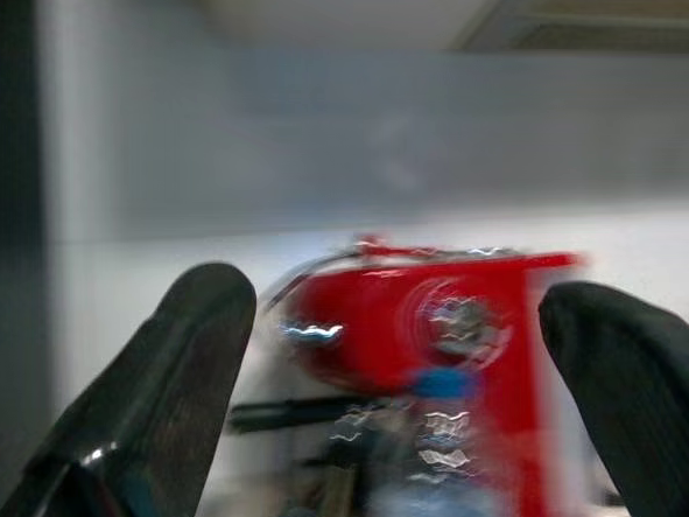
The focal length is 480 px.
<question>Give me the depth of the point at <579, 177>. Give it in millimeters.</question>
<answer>707 millimeters or so.</answer>
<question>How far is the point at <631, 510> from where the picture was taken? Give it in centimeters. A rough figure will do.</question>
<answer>It's roughly 7 centimeters from the lens.</answer>
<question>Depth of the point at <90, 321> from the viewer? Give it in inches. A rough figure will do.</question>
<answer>Roughly 20 inches from the viewpoint.</answer>
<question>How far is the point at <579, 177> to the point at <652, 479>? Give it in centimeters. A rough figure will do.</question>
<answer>Roughly 73 centimeters.</answer>
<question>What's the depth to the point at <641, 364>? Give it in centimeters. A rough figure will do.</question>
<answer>Its depth is about 7 centimeters.</answer>
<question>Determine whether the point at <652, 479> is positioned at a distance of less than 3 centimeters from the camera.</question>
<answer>no</answer>
